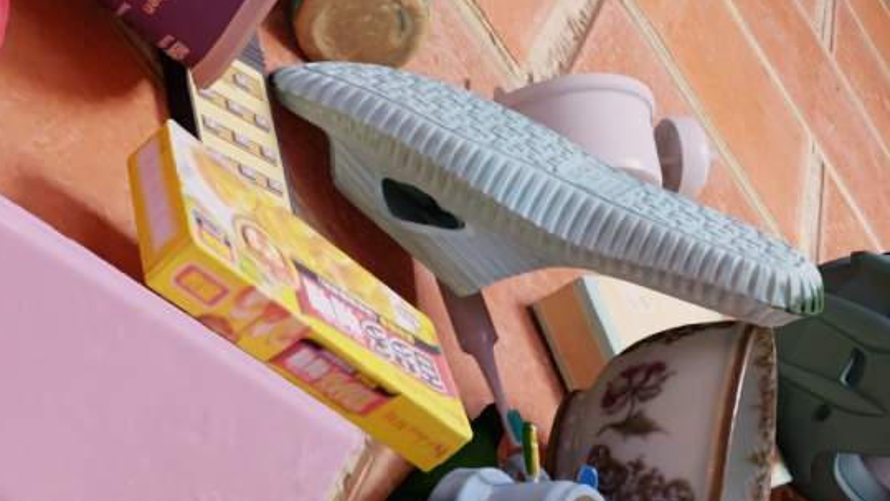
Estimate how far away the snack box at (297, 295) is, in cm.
57.0
